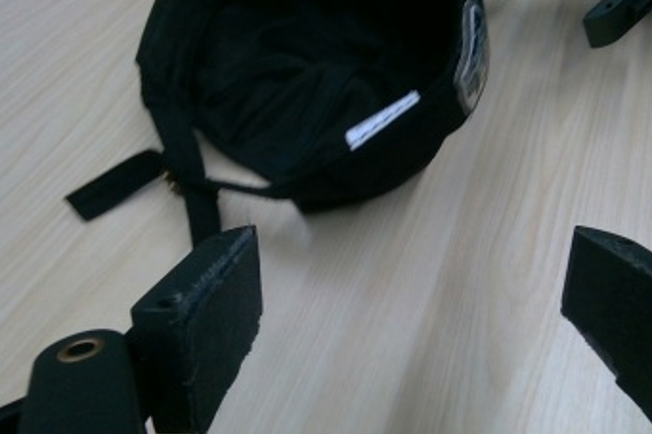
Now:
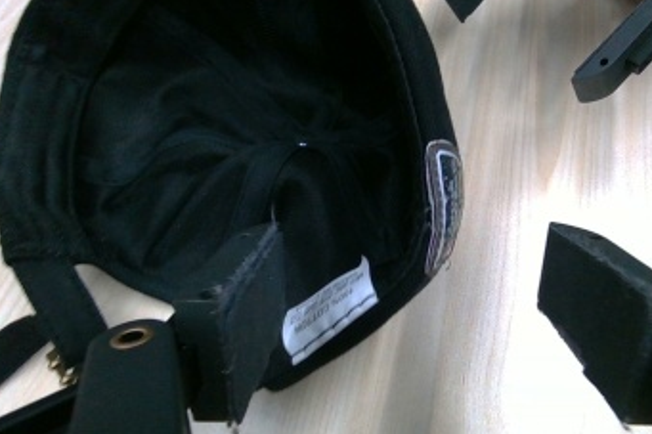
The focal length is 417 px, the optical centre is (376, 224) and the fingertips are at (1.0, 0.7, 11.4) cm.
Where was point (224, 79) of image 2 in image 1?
[310, 22]
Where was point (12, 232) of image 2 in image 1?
[150, 87]
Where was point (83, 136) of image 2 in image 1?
[200, 50]
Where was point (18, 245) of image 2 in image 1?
[153, 96]
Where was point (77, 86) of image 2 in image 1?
[202, 15]
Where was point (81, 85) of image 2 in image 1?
[205, 14]
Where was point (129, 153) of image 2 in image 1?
[229, 70]
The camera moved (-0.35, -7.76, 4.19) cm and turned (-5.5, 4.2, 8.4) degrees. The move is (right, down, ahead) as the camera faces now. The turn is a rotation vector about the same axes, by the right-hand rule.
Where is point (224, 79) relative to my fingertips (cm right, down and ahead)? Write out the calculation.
Same point in image 1: (310, 22)
Lens distortion: small
Without the rotation = (310, 22) rotated by (5.5, -4.2, -8.4) degrees = (240, -19)
Parallax in y = -19 - 79 = -98 px
Pixels from centre = -19 - 224 = -243 px
Depth = (focal length × move down - pixels from centre × move ahead) / parallax = (417 × (-7.76) - (-243) × 4.19) / (-98) = (-3235.92 - (-1018.17)) / (-98) = -2217.75 / (-98) = 22.6 cm
Right of the camera = (x - centre x) × depth / focal length = (224 - 376) × 22.6 / 417 = -8.2 cm
Down from the camera = (y - centre y) × depth / focal length = (79 - 224) × 22.6 / 417 = -7.9 cm
From the fingertips = (right, down, depth) - fingertips = (-8.2, -7.9, 22.6) - (1.0, 0.7, 11.4) = (-9.2, -8.6, 11.2) cm
If I closed now, would that point be between the fingertips? no
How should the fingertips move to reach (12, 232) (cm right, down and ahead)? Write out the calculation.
Same point in image 1: (150, 87)
Lens distortion: small
Without the rotation = (150, 87) rotated by (5.5, -4.2, -8.4) degrees = (78, 74)
Parallax in y = 74 - 232 = -158 px
Pixels from centre = 74 - 224 = -150 px
Depth = (focal length × move down - pixels from centre × move ahead) / parallax = (417 × (-7.76) - (-150) × 4.19) / (-158) = (-3235.92 - (-628.5)) / (-158) = -2607.42 / (-158) = 16.5 cm
Right of the camera ≈ -14.6 cm
Down from the camera ≈ 0.3 cm
From the fingertips = (right, down, depth) - fingertips = (-14.6, 0.3, 16.5) - (1.0, 0.7, 11.4) = (-15.6, -0.4, 5.1) cm
If I closed now, would that point be between the fingertips? no
